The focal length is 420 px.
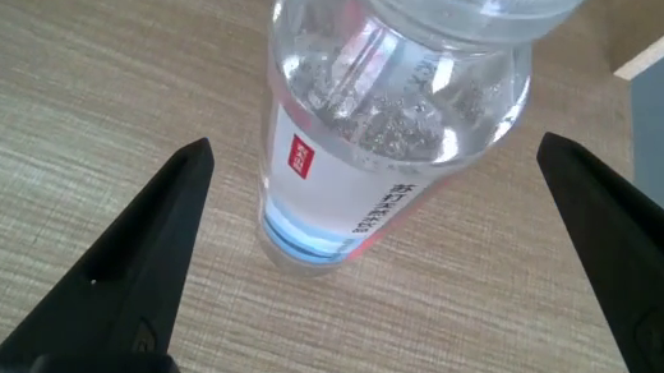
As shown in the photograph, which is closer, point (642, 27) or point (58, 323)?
point (58, 323)

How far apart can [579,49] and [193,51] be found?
0.29 meters

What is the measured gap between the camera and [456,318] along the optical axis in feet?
0.76

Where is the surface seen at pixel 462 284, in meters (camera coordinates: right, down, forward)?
(0.076, 0.056, 0.241)

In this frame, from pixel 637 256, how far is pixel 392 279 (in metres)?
0.16

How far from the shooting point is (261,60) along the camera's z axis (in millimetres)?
262

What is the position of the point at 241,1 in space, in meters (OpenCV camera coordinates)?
(-0.059, -0.123, 0.273)

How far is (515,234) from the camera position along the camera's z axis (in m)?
0.26

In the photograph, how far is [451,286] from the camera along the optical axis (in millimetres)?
239

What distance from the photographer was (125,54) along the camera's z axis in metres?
0.25

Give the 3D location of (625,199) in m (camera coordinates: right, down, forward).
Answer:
(0.066, 0.003, 0.092)

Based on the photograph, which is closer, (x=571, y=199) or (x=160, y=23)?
(x=571, y=199)

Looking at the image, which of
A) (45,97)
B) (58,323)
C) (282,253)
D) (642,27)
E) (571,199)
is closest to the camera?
(58,323)

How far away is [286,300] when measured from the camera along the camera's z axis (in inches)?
8.60

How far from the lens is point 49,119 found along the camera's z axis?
226 mm

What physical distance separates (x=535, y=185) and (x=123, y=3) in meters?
0.29

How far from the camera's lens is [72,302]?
73 millimetres

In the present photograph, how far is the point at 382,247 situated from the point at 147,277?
16.9cm

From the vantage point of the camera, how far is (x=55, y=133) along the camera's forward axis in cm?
22.5

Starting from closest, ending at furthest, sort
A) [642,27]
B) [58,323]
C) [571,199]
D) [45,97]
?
[58,323] < [571,199] < [45,97] < [642,27]

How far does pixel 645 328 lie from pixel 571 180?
0.127 ft

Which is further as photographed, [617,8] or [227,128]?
[617,8]

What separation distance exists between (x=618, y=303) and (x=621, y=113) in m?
0.29
